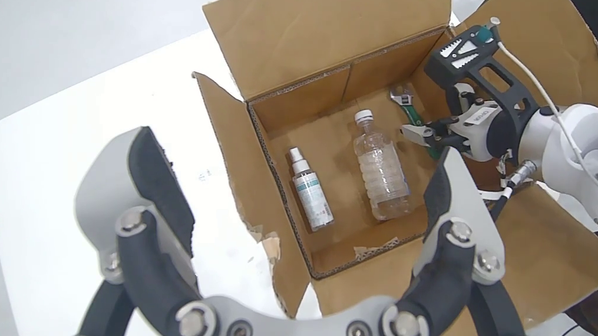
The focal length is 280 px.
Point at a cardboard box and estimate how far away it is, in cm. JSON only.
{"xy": [316, 46], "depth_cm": 35.8}
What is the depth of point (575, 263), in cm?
25.0
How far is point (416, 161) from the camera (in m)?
0.500
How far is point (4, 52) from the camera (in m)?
1.238
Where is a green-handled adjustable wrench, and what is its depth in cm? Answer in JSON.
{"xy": [400, 95], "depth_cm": 52.4}
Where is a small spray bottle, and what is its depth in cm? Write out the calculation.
Position in the image: (311, 195)
Opposite edges: (292, 147), (323, 226)
Size in the image = √((323 − 292)² + (226 − 147)²) = 85 px
Physical size ≈ 14.0 cm
Depth = focal length × physical size / size in the image = 280 × 14.0 / 85 = 46.1 cm
